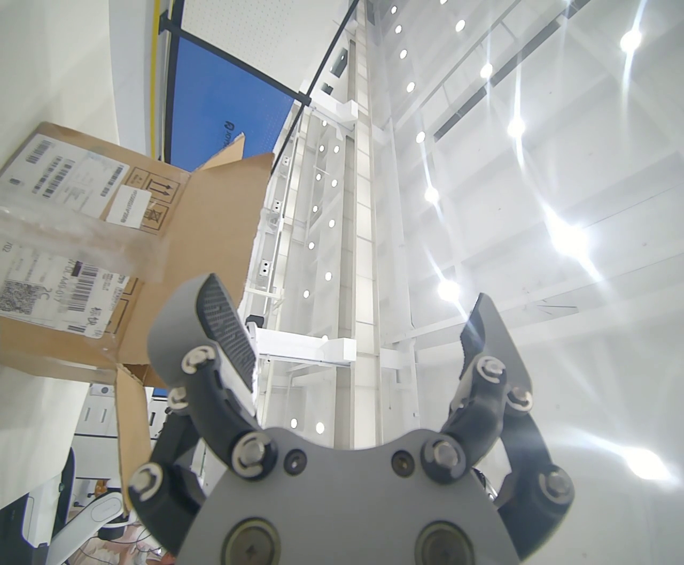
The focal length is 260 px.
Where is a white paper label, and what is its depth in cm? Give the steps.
Position in the image: (129, 206)
Endpoints: (113, 201), (144, 212)
Size in pixels = √((144 - 113)² + (212 - 201)²) = 33 px
Physical size ≈ 3.2 cm
Distance = focal length · physical size / size in pixels = 260 · 3.2 / 33 = 25.2 cm
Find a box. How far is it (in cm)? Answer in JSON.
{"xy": [203, 214], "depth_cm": 26.0}
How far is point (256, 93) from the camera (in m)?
2.058
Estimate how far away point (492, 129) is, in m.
3.916
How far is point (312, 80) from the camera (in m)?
1.950
